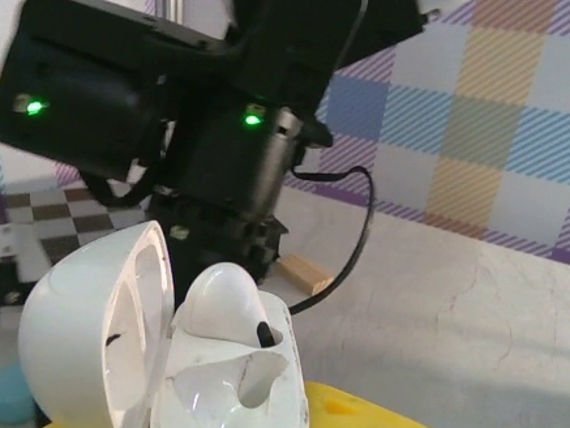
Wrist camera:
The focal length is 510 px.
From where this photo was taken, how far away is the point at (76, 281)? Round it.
6 cm
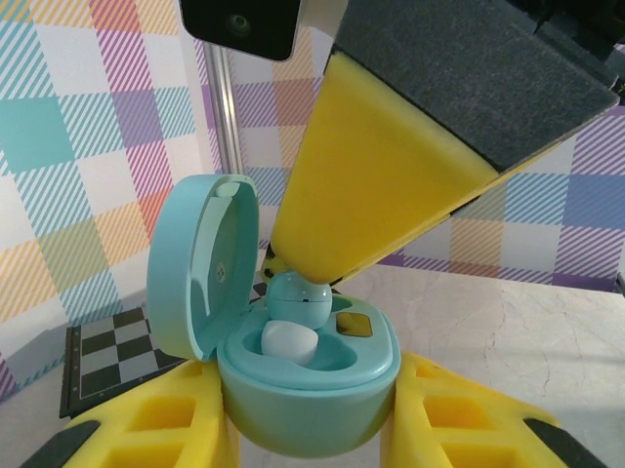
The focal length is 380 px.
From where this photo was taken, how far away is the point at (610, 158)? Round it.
58 cm
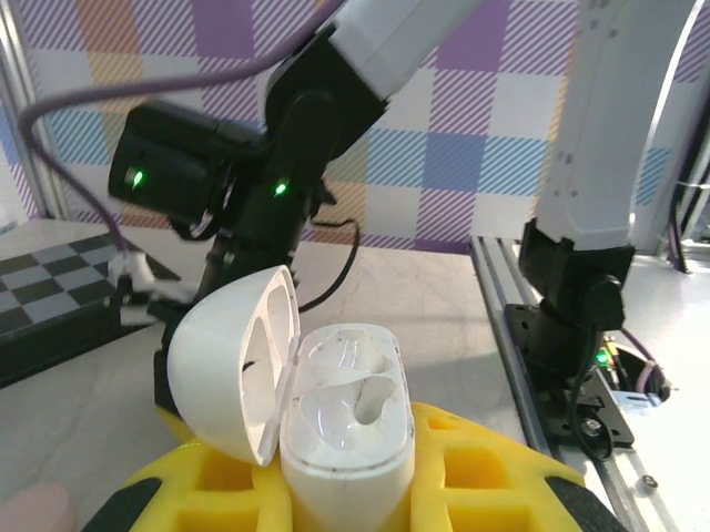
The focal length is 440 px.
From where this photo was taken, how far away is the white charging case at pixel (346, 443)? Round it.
6 cm
